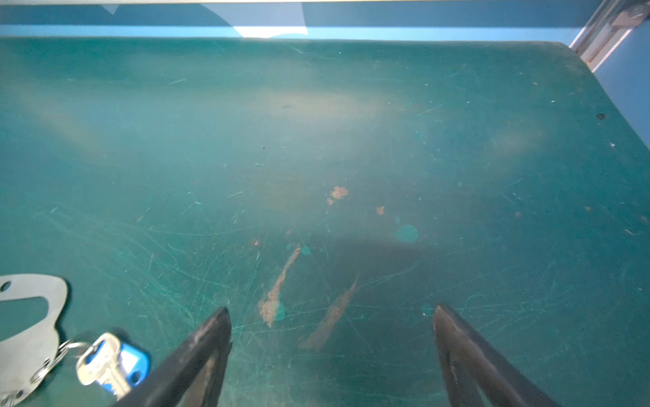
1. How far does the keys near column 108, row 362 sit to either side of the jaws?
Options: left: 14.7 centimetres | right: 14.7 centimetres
left: 14.7 centimetres
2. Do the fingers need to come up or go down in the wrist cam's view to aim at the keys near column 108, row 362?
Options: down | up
down
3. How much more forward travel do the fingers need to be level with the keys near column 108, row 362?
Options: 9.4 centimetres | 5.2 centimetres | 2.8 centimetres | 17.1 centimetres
2.8 centimetres
